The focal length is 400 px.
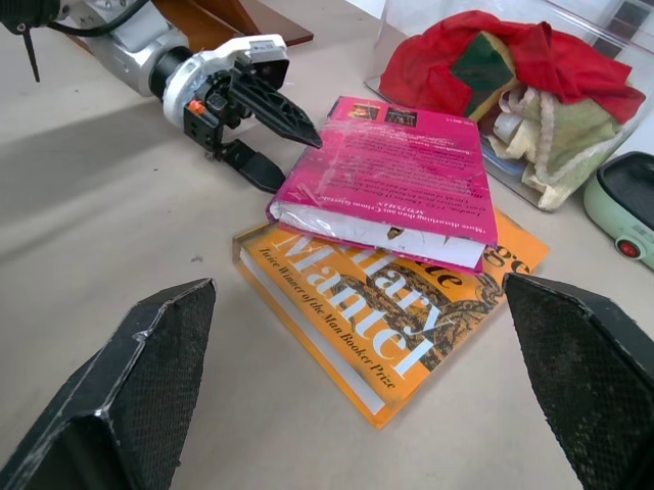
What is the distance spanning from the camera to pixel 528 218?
435mm

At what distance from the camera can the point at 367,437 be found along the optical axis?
0.247m

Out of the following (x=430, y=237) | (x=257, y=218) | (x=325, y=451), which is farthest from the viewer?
(x=257, y=218)

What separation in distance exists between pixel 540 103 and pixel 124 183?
406 mm

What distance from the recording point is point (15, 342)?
23.2 centimetres

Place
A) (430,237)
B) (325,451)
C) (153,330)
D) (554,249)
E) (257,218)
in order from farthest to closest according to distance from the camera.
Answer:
(554,249) > (257,218) > (430,237) > (325,451) > (153,330)

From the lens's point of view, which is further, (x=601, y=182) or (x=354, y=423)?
(x=601, y=182)

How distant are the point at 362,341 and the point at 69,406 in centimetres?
21.3

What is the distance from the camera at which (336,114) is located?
1.337 ft

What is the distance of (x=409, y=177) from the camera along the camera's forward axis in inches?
13.27

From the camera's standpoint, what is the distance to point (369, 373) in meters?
0.244

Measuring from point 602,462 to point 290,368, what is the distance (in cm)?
21.5

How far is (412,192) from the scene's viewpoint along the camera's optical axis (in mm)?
321

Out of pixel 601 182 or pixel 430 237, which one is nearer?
pixel 430 237

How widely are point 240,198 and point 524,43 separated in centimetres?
31.9

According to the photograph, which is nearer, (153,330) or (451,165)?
(153,330)

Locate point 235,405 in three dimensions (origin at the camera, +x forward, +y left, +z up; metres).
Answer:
(0.241, 0.051, -0.096)

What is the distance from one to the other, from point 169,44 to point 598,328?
14.06 inches

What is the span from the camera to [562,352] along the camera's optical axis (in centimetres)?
7.5

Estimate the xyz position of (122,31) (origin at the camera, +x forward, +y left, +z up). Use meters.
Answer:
(0.306, 0.153, 0.166)

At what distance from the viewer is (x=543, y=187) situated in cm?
43.5

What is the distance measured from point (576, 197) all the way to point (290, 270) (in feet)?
1.290

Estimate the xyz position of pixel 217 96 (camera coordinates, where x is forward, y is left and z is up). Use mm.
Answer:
(314, 81, 117)
